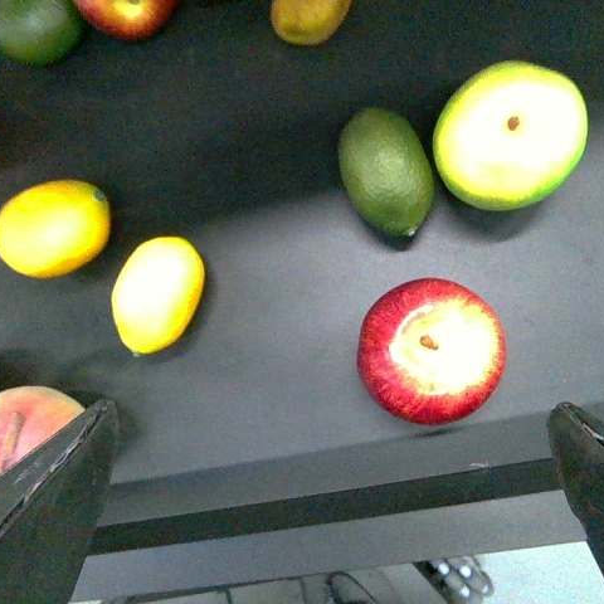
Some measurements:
Please report the offset of the lemon from the fingertips as a signed x, y, z triple in centimetres along the camera axes x right, y down, z forward.
Answer: [-9.4, -3.3, 22.6]
